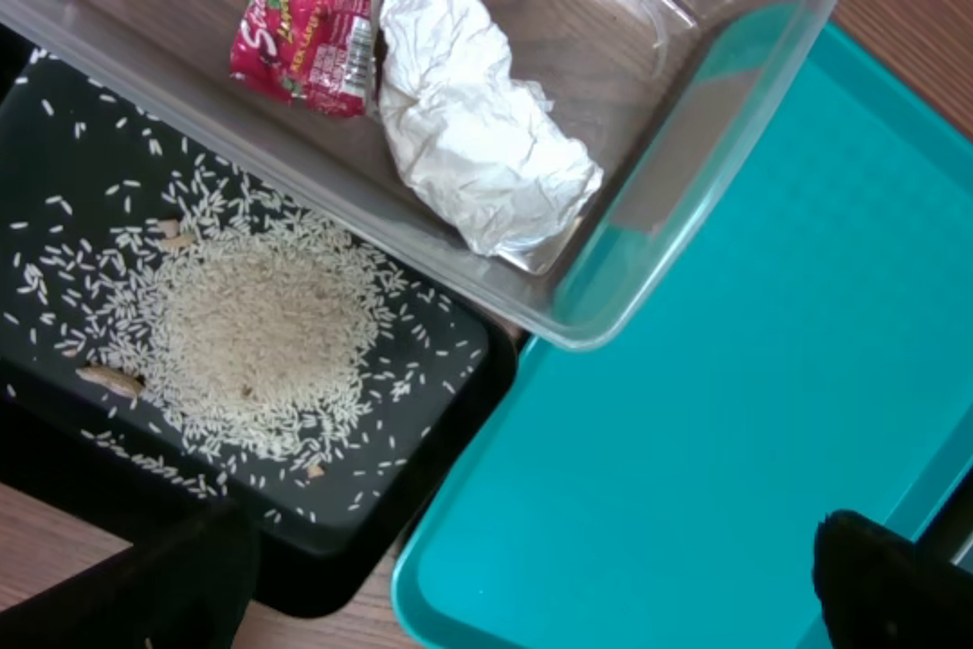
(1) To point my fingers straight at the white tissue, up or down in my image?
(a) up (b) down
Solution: a
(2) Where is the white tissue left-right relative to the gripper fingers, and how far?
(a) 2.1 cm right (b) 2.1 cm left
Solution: b
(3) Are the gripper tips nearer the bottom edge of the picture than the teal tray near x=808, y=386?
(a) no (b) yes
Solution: b
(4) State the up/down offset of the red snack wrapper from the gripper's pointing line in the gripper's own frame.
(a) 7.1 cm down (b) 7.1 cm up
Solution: b
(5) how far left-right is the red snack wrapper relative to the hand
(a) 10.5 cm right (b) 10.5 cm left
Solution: b
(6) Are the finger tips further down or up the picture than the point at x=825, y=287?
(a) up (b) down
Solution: b
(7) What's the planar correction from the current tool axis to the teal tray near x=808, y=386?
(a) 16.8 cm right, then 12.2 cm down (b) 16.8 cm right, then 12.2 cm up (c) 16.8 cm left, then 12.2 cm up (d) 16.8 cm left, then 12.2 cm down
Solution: a
